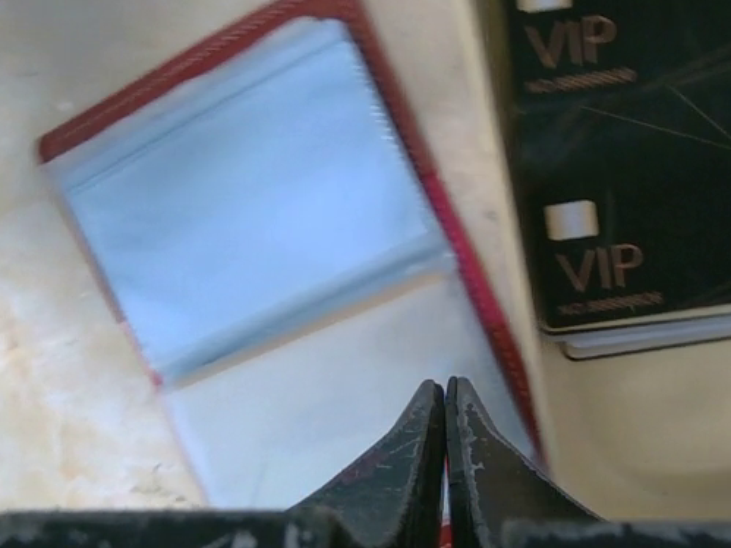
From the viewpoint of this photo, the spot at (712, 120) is 13.9 centimeters away.
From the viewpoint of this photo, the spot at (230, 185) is 17.9 centimeters away.
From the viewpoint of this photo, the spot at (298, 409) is 18.0 centimeters away.
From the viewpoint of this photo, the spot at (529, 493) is 7.8 centimeters away.
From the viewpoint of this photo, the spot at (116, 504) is 21.3 centimeters away.
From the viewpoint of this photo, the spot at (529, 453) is 16.4 centimeters away.
